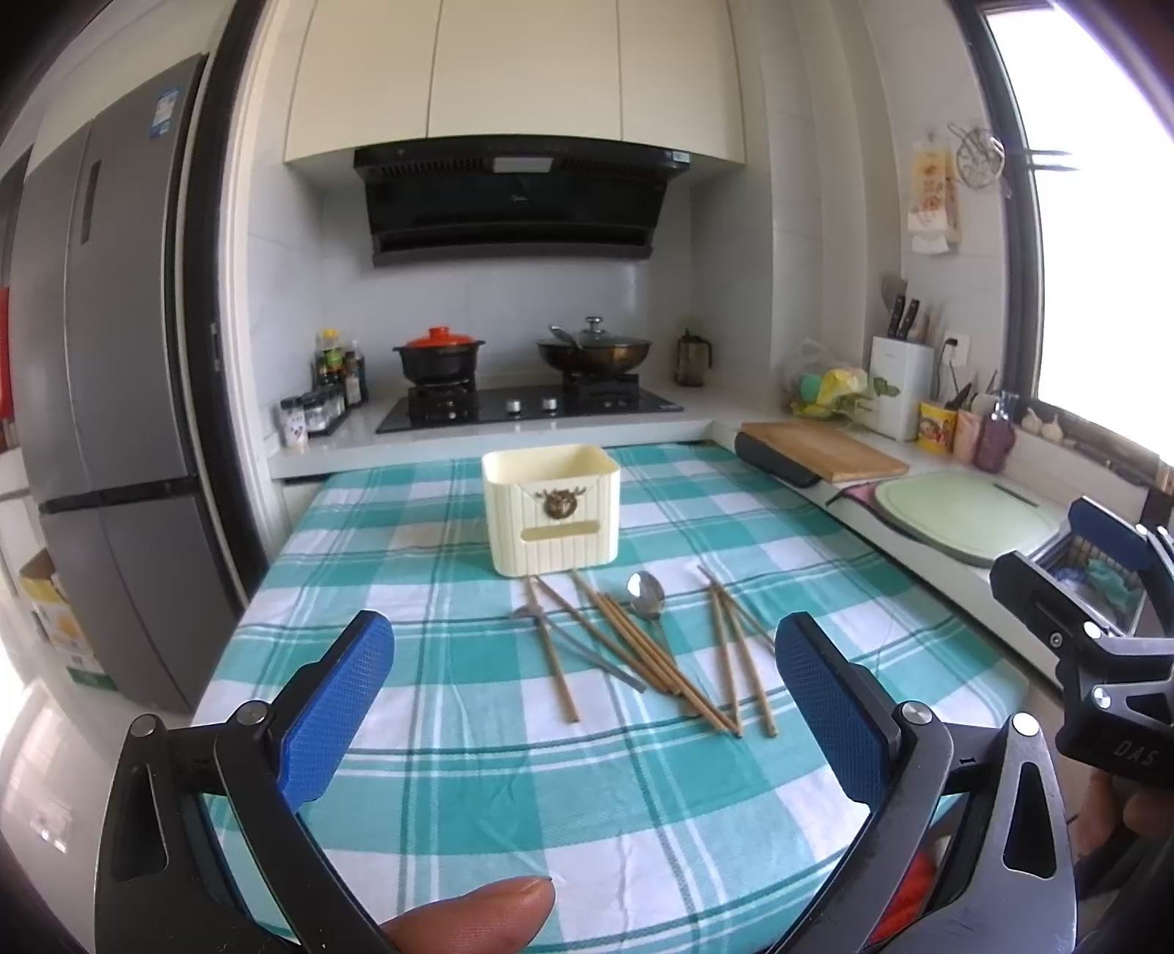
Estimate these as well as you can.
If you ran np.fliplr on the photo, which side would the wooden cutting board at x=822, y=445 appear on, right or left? left
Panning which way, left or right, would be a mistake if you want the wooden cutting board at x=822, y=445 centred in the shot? left
